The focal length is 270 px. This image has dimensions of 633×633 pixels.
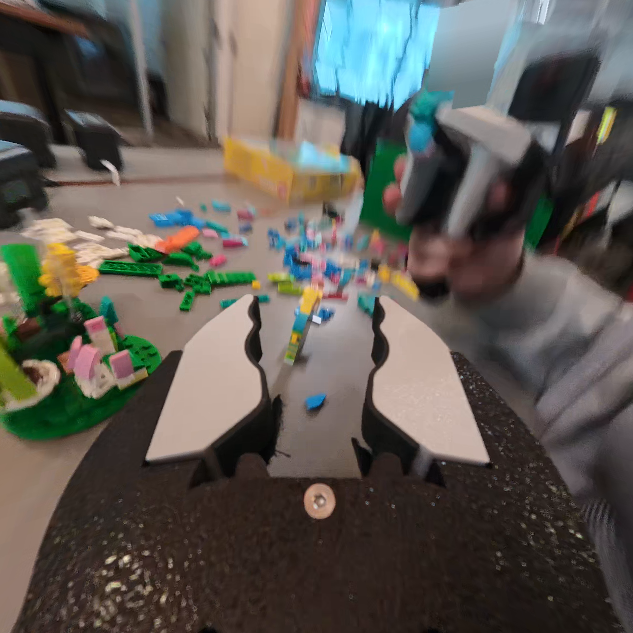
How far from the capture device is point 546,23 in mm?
3315

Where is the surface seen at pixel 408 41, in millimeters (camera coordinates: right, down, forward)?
(1421, -4254, 4111)

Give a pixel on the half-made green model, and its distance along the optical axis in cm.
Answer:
[68,370], 15.3 cm

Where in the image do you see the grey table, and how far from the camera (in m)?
(143,192), 0.391 m

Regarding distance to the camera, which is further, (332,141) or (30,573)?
(332,141)

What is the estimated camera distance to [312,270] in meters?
0.33

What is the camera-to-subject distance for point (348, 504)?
0.161 ft

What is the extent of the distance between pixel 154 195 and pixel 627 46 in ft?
22.09

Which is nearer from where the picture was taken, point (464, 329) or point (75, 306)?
point (75, 306)

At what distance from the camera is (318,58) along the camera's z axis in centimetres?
441.6

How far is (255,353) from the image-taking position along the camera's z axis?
0.325 feet

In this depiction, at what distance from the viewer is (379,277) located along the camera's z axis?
0.36 m

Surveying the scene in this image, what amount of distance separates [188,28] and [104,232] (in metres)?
4.94

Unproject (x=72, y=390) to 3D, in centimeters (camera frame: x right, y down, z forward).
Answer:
(-13.9, 4.2, 15.2)

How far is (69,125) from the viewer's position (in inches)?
15.56

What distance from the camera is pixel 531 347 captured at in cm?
25.8

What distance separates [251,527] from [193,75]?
5.21 m

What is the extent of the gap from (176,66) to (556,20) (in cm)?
503.8

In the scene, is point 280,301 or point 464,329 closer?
point 280,301

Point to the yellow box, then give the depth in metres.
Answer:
(287, 174), 0.481 metres
